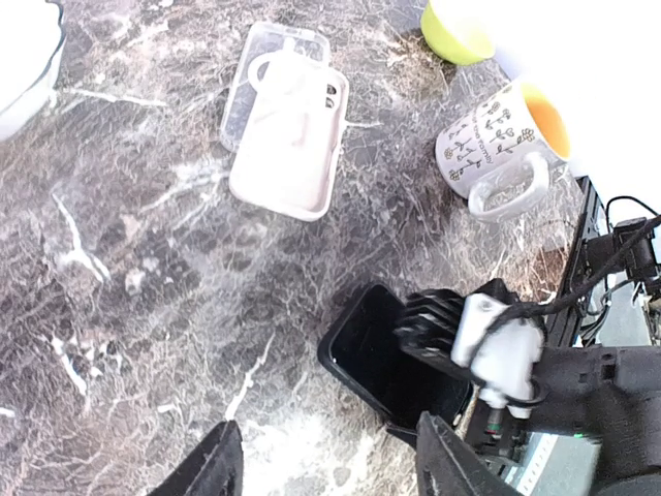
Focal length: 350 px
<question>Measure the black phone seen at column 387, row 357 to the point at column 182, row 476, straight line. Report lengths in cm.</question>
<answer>approx 20.7 cm</answer>
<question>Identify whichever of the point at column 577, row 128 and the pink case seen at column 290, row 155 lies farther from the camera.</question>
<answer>The point at column 577, row 128, it's more distant.</answer>
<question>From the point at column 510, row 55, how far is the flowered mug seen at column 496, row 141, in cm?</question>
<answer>Roughly 42.4 cm.</answer>
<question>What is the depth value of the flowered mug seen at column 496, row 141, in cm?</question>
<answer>Somewhere near 27.2 cm.</answer>
